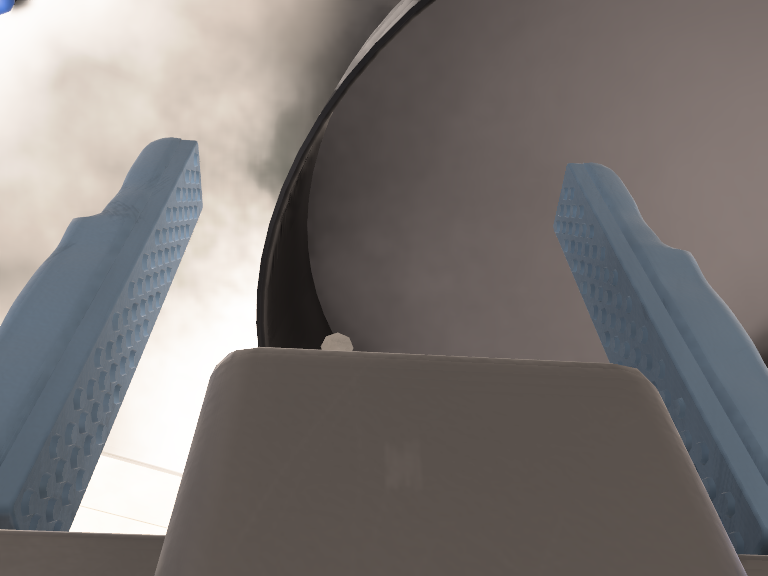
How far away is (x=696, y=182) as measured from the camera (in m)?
0.35

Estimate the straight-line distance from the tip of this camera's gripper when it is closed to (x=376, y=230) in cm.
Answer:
19.6

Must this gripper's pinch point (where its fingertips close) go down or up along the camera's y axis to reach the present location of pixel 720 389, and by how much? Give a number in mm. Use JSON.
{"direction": "down", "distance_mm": 37}

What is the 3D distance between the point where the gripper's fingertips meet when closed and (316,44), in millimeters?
175

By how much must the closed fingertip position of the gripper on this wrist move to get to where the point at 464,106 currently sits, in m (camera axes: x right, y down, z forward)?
(0.036, -0.058, 0.163)

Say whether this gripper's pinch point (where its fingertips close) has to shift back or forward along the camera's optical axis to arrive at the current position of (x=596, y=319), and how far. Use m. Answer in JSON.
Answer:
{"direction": "back", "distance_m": 0.027}

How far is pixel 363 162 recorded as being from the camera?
0.34 m

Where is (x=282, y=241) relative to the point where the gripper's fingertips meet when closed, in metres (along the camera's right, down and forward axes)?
(-0.040, 0.005, 0.129)

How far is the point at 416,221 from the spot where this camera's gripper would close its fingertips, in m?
0.19

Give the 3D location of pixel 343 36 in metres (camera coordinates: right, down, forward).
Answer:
(-0.017, -0.108, 0.317)

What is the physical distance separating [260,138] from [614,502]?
318mm

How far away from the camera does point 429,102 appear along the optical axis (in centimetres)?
32.9

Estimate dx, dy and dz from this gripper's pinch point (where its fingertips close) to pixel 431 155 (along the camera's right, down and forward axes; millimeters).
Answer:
(22, -38, 175)

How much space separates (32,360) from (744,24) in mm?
320

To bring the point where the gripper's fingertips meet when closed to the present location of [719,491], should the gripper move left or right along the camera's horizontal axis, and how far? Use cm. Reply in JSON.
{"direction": "right", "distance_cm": 4.2}

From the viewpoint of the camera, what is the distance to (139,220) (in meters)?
0.13

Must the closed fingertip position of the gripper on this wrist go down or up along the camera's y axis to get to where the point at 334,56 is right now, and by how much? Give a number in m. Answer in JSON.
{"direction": "up", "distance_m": 0.078}

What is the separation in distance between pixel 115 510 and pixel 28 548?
1.94m

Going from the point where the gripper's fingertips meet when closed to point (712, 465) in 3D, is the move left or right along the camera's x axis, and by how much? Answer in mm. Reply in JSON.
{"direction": "right", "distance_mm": 42}

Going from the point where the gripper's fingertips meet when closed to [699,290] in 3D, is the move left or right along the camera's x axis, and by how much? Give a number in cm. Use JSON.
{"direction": "right", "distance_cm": 5.2}
